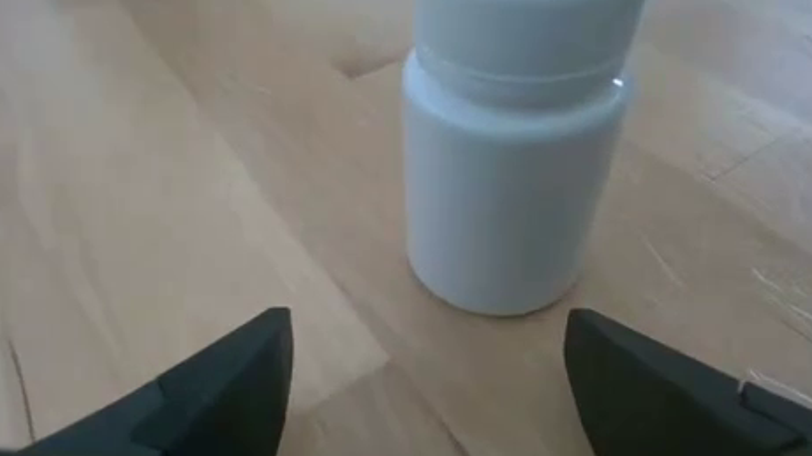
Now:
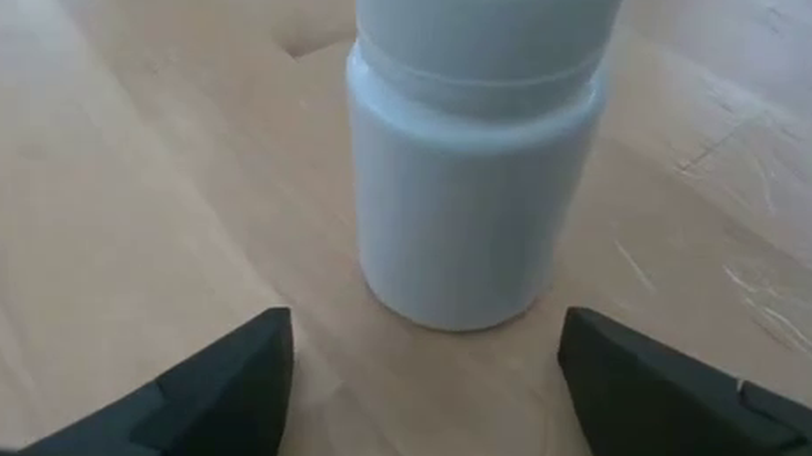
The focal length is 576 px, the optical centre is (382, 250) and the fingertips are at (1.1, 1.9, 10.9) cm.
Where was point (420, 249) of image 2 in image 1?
[465, 233]
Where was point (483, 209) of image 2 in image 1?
[521, 195]
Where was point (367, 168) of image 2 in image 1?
[421, 161]
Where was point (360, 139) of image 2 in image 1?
[411, 136]
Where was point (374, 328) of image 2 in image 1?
[420, 313]
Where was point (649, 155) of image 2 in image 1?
[681, 167]
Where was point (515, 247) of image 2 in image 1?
[549, 233]
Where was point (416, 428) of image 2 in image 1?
[457, 401]
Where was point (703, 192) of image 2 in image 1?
[732, 200]
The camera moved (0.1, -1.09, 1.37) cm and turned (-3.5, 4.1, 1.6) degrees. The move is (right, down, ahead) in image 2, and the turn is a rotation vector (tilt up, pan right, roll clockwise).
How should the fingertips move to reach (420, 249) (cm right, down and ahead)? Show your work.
In image 1: (465, 233)
Lens distortion: small
With the camera's turn undone = (465, 233) rotated by (3.5, -4.1, -1.6) degrees = (423, 196)
Disparity in y = 196 − 249 = -53 px
Pixels from centre = 196 − 250 = -54 px
Depth = (focal length × move down − pixels from centre × move ahead) / disparity = (576 × (-1.09) − (-54) × 1.37) / (-53) = (-627.84 − (-73.98)) / (-53) = -553.86 / (-53) = 10.5 cm
Right of the camera = (x − centre x) × depth / focal length = (420 − 382) × 10.5 / 576 = 0.7 cm
Down from the camera = (y − centre y) × depth / focal length = (249 − 250) × 10.5 / 576 = 0.0 cm
Offset = (right, down, depth) − fingertips = (0.7, 0.0, 10.5) − (1.1, 1.9, 10.9) = (-0.4, -1.9, -0.4) cm
Would the fingertips close on that exact spot? no
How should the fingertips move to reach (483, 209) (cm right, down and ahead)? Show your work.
In image 1: (521, 195)
Lens distortion: small
With the camera's turn undone = (521, 195) rotated by (3.5, -4.1, -1.6) degrees = (477, 157)
Disparity in y = 157 − 209 = -52 px
Pixels from centre = 157 − 250 = -93 px
Depth = (focal length × move down − pixels from centre × move ahead) / disparity = (576 × (-1.09) − (-93) × 1.37) / (-52) = (-627.84 − (-127.41)) / (-52) = -500.43 / (-52) = 9.6 cm
Right of the camera = (x − centre x) × depth / focal length = (483 − 382) × 9.6 / 576 = 1.7 cm
Down from the camera = (y − centre y) × depth / focal length = (209 − 250) × 9.6 / 576 = -0.7 cm
Offset = (right, down, depth) − fingertips = (1.7, -0.7, 9.6) − (1.1, 1.9, 10.9) = (0.6, -2.6, -1.3) cm
Would the fingertips close on that exact spot? no
